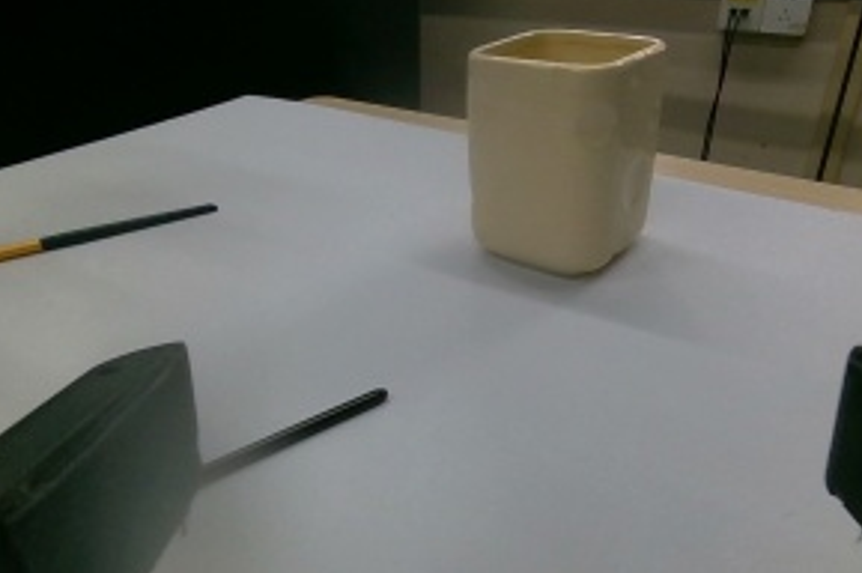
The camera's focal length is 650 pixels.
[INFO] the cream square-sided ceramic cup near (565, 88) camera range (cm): 29.0
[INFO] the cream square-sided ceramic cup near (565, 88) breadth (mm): 97
